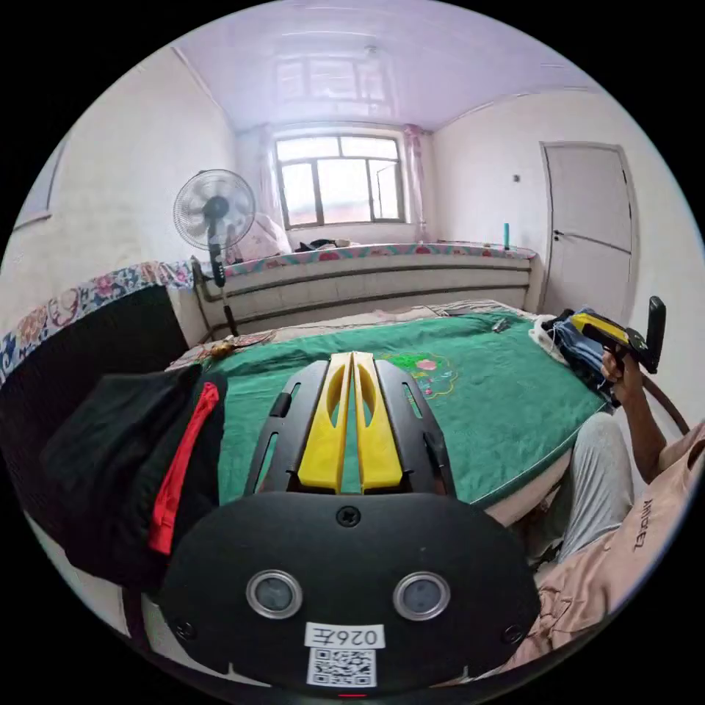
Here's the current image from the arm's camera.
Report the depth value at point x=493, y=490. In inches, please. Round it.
13 inches
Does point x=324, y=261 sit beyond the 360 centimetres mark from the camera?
no
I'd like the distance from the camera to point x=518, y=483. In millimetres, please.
312 millimetres
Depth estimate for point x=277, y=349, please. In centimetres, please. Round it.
89 centimetres
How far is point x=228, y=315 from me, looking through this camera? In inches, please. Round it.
55 inches
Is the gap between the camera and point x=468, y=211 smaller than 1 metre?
no
